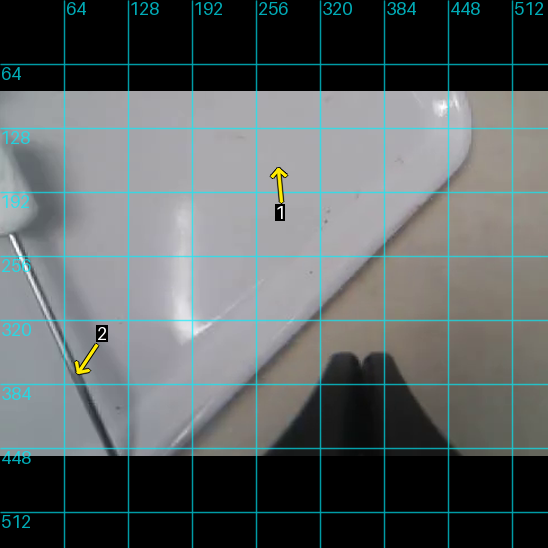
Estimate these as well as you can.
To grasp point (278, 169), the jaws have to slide left.
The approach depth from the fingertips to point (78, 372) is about 1.5 inches.
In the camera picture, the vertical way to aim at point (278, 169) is up.
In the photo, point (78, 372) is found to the left of the gripper.
